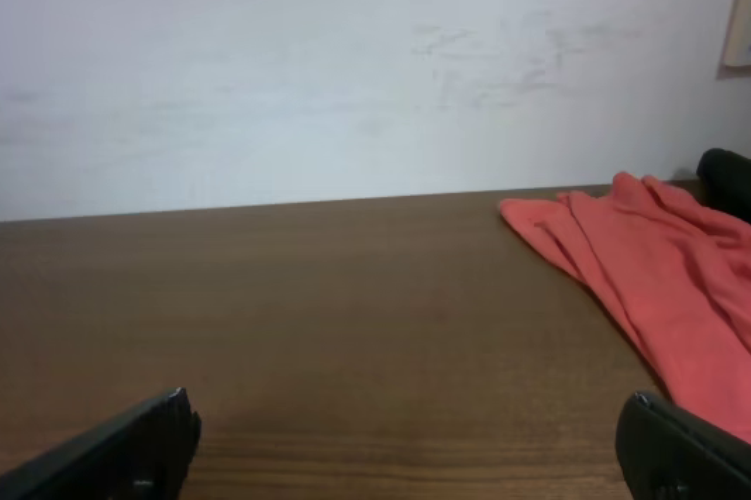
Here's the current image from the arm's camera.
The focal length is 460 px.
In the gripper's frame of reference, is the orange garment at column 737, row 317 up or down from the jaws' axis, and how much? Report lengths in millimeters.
It's 111 mm down in the gripper's frame.
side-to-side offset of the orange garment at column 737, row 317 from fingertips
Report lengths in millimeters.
My estimate is 237 mm right.
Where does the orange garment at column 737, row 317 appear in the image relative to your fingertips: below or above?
In the image, the orange garment at column 737, row 317 is above the fingertips.
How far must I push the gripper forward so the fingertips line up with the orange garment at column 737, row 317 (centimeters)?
Roughly 20.4 cm ahead of the tips.
